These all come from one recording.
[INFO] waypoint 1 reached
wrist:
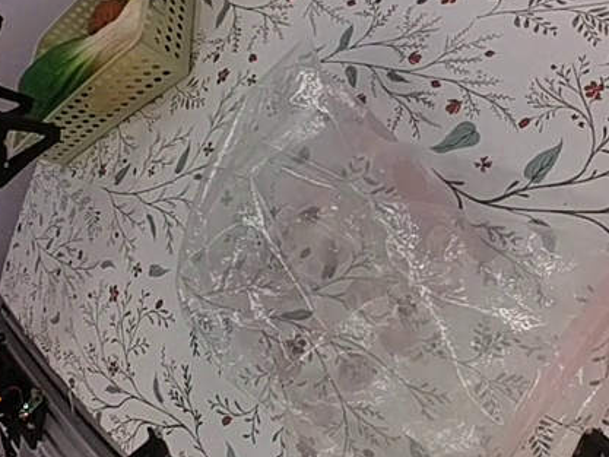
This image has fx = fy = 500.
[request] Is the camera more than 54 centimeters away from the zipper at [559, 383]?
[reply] No.
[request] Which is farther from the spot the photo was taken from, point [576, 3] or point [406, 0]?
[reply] Point [406, 0].
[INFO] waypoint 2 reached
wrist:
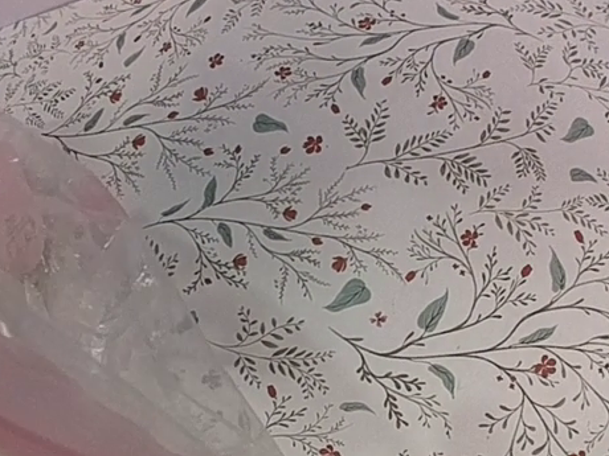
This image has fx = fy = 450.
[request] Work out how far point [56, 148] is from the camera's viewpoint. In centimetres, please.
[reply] About 44 centimeters.
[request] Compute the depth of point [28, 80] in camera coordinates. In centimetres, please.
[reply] About 49 centimeters.
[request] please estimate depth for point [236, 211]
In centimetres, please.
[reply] About 36 centimeters.
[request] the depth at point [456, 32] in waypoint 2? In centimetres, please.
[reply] About 36 centimeters.
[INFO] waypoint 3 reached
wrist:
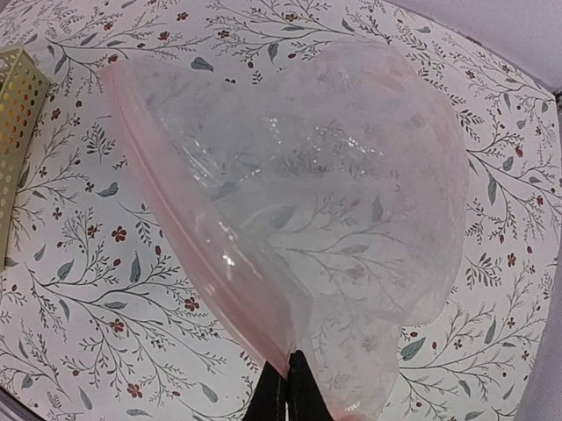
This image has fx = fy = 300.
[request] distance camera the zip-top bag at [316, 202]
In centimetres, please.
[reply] About 29 centimeters.
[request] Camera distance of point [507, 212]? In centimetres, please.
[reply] About 30 centimeters.
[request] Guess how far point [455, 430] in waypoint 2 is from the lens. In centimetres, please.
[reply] About 27 centimeters.
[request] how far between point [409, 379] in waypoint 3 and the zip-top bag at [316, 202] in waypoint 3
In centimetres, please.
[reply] About 21 centimeters.
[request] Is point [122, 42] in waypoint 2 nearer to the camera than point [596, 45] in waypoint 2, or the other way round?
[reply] Point [596, 45] in waypoint 2.
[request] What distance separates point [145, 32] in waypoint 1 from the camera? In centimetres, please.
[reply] About 46 centimeters.
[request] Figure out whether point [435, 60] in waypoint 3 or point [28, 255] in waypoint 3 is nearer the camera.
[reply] Point [28, 255] in waypoint 3.
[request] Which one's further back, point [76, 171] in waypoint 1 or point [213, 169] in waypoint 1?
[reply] Point [76, 171] in waypoint 1.
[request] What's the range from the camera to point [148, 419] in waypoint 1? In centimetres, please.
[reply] About 42 centimeters.
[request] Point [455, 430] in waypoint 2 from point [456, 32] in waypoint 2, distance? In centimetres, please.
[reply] About 32 centimeters.
